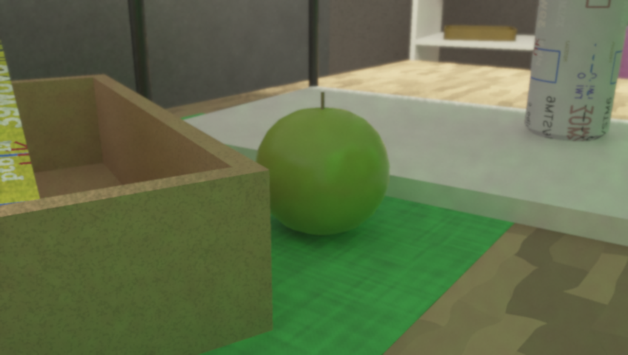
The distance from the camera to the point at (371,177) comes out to 32.1 centimetres.
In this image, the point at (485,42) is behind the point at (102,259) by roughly 144.4 centimetres.
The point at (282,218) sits 33.4 centimetres from the camera.
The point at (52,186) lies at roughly 42.6 centimetres from the camera.
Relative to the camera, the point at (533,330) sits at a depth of 25.7 centimetres.
